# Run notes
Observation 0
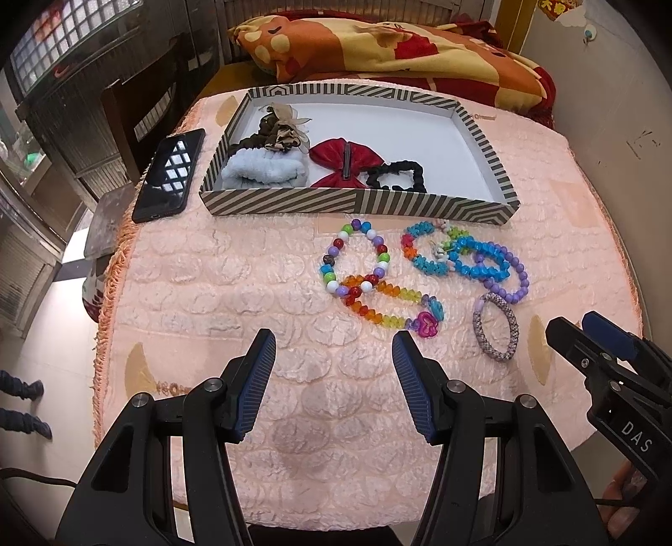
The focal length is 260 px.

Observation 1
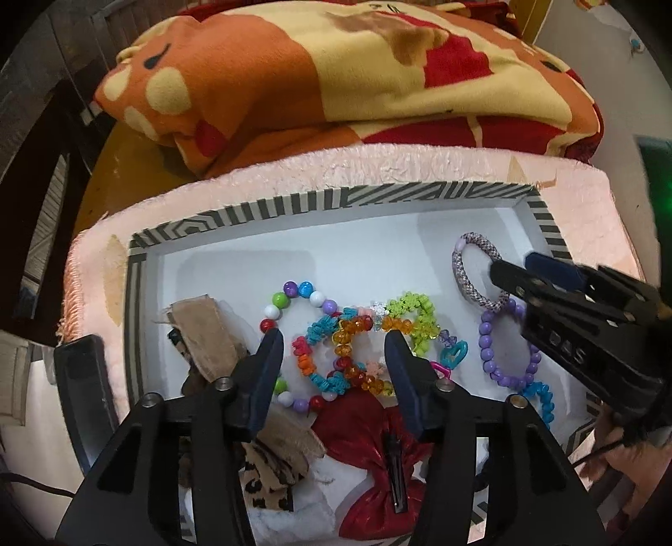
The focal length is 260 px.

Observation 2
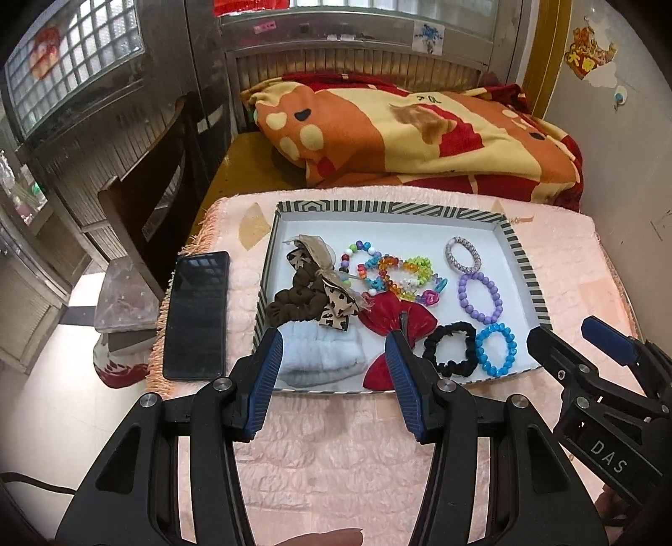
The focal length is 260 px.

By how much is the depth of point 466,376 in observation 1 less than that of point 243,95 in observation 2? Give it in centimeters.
30.2cm

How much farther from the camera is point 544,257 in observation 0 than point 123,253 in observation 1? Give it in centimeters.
8.2cm

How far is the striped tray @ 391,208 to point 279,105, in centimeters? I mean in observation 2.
approximately 23.4cm

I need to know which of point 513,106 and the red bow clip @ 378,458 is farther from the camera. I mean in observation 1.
point 513,106

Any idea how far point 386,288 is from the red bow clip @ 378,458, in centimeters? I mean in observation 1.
approximately 10.5cm

